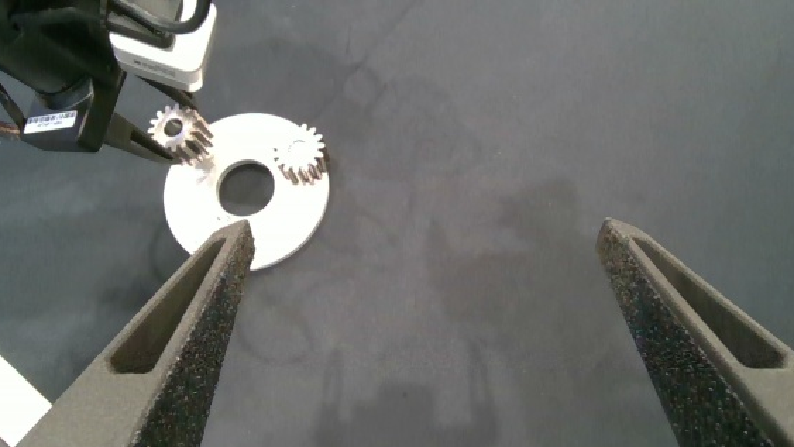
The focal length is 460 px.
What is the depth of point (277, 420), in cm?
34.0
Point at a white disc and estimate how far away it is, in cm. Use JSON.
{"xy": [250, 133], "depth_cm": 39.4}
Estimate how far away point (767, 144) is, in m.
0.37
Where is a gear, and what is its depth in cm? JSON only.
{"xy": [181, 129], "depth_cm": 34.6}
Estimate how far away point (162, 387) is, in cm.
7.4
